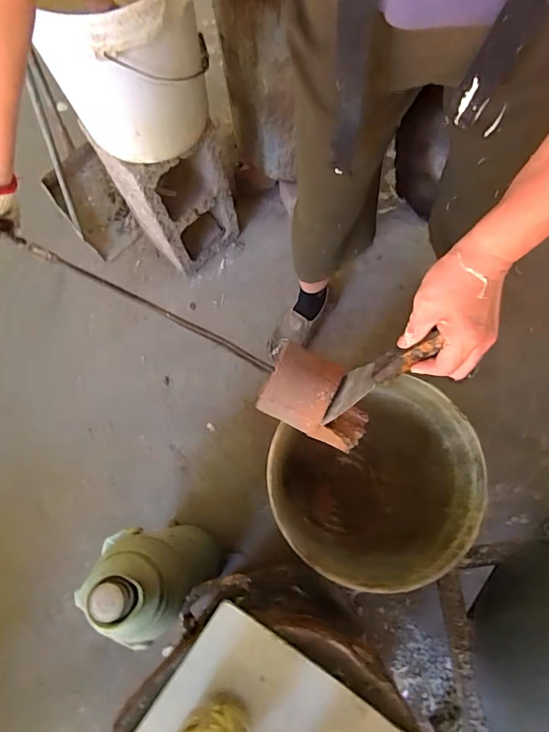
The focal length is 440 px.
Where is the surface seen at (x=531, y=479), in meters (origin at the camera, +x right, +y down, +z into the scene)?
(0.620, 0.272, 1.016)

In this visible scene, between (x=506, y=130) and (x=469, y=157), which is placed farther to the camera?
(x=469, y=157)

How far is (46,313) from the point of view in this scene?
46.28 inches

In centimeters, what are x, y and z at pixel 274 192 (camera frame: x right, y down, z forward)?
(0.5, -47.4, 123.4)

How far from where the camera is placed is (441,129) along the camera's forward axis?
1.02 m

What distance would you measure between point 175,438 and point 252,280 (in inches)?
18.13

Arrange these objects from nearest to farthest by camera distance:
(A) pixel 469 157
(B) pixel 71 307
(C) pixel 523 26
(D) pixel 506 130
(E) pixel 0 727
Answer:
(C) pixel 523 26
(D) pixel 506 130
(A) pixel 469 157
(E) pixel 0 727
(B) pixel 71 307

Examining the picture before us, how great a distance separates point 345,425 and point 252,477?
513mm

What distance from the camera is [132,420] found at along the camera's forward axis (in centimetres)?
108.5

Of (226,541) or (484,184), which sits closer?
(484,184)

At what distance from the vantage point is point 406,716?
0.49m

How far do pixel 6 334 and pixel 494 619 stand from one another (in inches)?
48.72

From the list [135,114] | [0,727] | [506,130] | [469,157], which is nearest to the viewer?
[506,130]

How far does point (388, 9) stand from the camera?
1.273 feet

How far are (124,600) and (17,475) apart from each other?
0.63 meters

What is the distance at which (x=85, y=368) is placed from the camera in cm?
113.2

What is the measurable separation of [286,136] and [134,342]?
608 millimetres

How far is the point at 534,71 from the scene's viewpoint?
0.48 metres

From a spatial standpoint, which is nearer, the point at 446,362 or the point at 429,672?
the point at 446,362

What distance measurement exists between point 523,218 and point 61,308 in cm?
111.9

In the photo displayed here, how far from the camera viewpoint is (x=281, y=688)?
1.585 ft

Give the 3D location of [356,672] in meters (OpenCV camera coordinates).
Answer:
(0.098, 0.362, 0.508)

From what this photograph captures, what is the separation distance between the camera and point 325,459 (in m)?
1.04
